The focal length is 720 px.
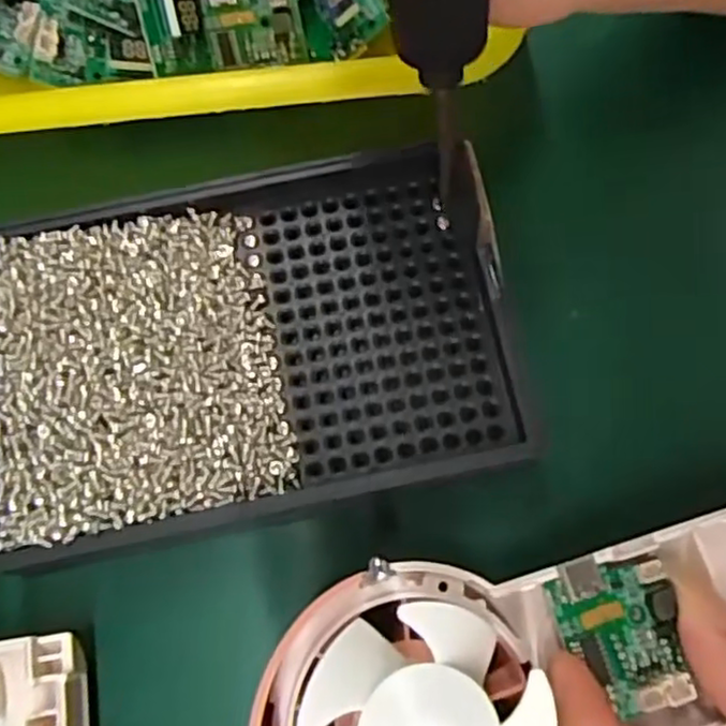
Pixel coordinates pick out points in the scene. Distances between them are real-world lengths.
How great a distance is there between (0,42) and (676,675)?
0.248 m

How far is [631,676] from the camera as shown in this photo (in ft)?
0.512

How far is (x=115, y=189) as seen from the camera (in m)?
0.193

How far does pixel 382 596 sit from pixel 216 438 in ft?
0.187

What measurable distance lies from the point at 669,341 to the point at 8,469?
17.6cm

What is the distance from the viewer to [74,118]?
19.5 centimetres

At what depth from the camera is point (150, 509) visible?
17.4 cm

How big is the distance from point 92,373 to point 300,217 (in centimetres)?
6.9

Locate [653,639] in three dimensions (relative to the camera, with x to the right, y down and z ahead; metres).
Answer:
(0.064, 0.061, 0.159)

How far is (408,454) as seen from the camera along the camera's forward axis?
18.4 cm

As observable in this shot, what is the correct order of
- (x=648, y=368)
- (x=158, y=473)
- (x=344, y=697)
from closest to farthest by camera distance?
(x=344, y=697), (x=158, y=473), (x=648, y=368)

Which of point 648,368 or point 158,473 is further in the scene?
point 648,368

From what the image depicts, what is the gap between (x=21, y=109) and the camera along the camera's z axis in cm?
19.5

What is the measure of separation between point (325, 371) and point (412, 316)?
0.027 metres

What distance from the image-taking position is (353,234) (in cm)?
20.0

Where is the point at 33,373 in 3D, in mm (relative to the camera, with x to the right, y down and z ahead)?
(-81, 3, 179)

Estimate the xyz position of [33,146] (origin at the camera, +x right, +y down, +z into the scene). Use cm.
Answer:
(-8.9, -5.9, 19.6)

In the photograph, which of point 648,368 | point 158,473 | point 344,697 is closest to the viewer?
point 344,697

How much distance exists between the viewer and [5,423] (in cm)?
17.9

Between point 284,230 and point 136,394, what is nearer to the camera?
point 136,394

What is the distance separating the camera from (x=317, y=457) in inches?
7.29

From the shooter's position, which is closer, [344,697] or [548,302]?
[344,697]

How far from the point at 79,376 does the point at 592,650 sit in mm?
134
